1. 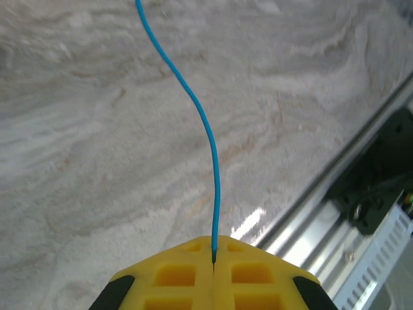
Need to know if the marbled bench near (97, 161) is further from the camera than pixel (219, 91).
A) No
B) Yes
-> A
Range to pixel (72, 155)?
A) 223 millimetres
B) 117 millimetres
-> A
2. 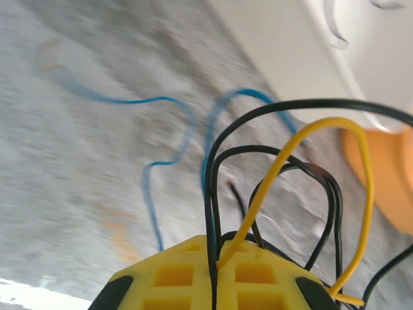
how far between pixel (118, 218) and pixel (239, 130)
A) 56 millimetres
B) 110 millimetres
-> B
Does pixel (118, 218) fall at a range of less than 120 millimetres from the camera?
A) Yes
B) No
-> B
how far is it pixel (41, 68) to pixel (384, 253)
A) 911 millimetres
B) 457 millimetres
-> B
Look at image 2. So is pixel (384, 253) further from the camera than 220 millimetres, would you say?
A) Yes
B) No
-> A
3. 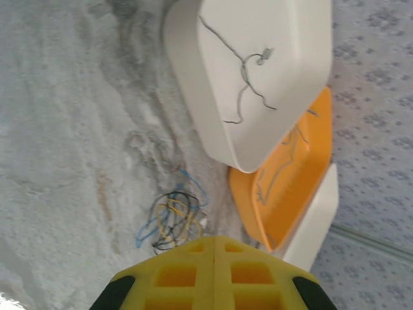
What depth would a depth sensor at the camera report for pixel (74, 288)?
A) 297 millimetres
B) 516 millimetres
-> A
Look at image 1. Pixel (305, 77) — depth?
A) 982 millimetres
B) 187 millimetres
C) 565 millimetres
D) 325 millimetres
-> D
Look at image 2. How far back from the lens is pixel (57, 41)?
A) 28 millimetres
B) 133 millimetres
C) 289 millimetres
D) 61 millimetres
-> B
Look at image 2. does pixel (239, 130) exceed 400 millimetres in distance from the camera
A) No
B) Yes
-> A
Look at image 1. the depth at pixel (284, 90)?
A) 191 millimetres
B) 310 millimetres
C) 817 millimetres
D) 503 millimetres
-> B
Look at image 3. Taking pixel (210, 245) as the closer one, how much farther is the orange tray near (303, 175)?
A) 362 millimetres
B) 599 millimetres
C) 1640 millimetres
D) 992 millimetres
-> B
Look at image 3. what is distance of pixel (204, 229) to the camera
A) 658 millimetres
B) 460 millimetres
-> B
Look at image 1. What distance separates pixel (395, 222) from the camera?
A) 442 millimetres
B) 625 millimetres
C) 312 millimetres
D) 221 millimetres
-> C
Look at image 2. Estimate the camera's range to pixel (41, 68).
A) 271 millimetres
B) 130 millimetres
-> B
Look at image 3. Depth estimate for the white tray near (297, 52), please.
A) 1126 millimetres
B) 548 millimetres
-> B
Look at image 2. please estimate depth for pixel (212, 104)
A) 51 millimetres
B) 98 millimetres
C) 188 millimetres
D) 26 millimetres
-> C
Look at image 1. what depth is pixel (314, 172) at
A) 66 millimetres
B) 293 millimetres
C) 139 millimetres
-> B
